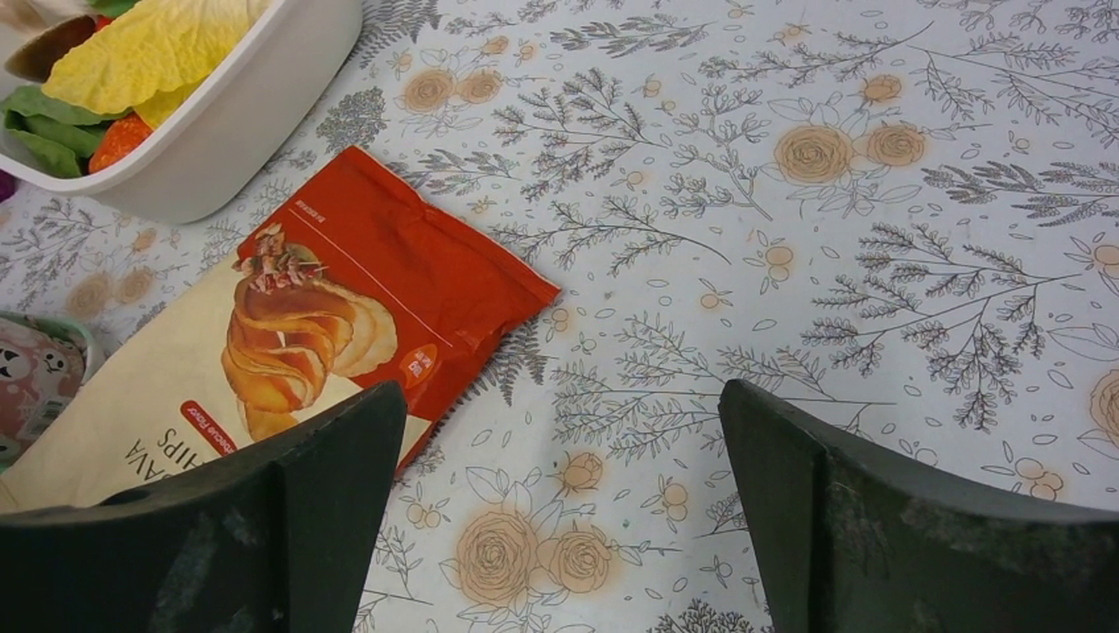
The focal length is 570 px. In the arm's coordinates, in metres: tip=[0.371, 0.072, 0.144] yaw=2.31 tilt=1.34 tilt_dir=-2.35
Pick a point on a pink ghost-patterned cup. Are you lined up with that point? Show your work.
Pink ghost-patterned cup: at (44, 365)
Where the gripper would land if it went straight down: (636, 485)
Offset right in the image: about -0.358 m
Offset up in the image: about 0.083 m
Image right, in the arm's axes = (cos(yaw), sin(yaw)) = (cos(2.31), sin(2.31)) = (-0.674, 0.739)
Image up, in the arm's axes = (-sin(yaw), cos(yaw)) = (-0.739, -0.674)
Move = offset right * image right + offset up * image up = -0.358 * (-0.674, 0.739) + 0.083 * (-0.739, -0.674) = (0.180, -0.321) m
New position = tip + move = (0.371, 0.072) + (0.180, -0.321) = (0.551, -0.249) m
Distance to move = sqrt(0.180^2 + (-0.321)^2) = 0.368 m
Lined up (within 0.02 m)? 0.368 >= 0.02, so no
